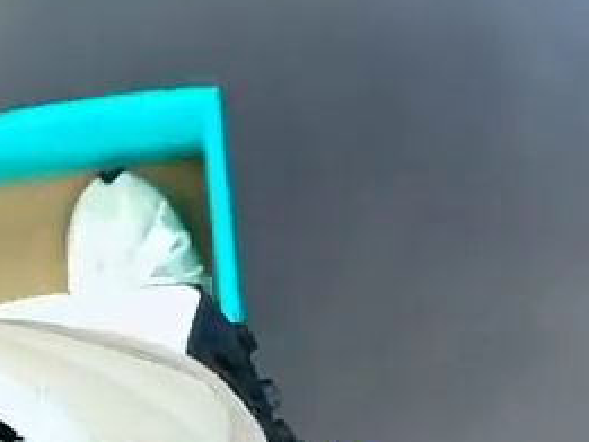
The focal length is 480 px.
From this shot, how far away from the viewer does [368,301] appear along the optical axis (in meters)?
0.421

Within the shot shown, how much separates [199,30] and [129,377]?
1.385ft

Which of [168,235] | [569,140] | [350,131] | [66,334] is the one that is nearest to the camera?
[66,334]

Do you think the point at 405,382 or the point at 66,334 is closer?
the point at 66,334

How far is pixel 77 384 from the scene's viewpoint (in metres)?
0.065

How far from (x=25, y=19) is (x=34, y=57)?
53 mm

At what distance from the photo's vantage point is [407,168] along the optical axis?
0.444 m

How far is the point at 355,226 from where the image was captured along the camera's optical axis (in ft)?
1.406

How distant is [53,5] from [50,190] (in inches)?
8.01

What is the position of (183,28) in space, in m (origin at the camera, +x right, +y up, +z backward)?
(-0.105, 0.190, -0.430)

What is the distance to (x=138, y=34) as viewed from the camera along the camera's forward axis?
422 millimetres

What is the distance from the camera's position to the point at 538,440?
431 mm

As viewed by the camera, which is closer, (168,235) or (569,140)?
(168,235)

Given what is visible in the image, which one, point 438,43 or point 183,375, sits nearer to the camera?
point 183,375

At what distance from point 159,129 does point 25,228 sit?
0.543ft

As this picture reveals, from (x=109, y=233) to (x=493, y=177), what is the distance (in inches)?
14.37

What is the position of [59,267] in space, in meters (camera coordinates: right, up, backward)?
(-0.202, -0.036, -0.375)

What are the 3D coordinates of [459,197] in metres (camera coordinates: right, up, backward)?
(0.161, 0.025, -0.449)

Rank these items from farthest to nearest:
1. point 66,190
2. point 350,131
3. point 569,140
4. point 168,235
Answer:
point 569,140
point 350,131
point 66,190
point 168,235

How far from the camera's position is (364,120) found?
444 millimetres

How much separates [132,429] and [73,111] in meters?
0.254

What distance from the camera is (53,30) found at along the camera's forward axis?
16.14 inches

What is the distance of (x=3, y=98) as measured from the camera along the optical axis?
1.290 ft
